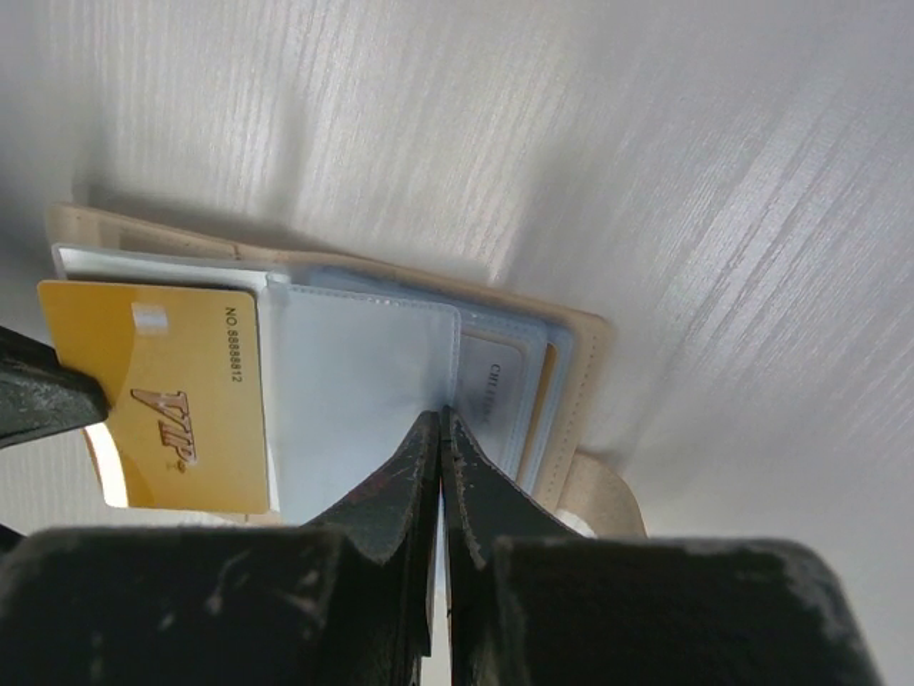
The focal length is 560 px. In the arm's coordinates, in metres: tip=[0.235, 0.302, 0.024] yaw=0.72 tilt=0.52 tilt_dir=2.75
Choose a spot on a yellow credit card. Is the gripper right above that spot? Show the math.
Yellow credit card: at (173, 356)
Spot straight below the gripper: (454, 401)
Offset right in the picture ≈ -0.076 m
Offset up in the picture ≈ 0.013 m
Picture right, in the arm's axes = (cos(yaw), sin(yaw)) = (cos(0.72), sin(0.72)) = (0.752, 0.659)
Picture up, in the arm's axes = (-sin(yaw), cos(yaw)) = (-0.659, 0.752)
Move = offset right × picture right + offset up × picture up = -0.076 × (0.752, 0.659) + 0.013 × (-0.659, 0.752) = (-0.066, -0.040) m
Target = tip + move = (0.235, 0.302) + (-0.066, -0.040) = (0.169, 0.262) m
Length of the move = √((-0.066)² + (-0.040)²) = 0.077 m
Lined up (within 0.02 m)? 0.077 ≥ 0.02, so no
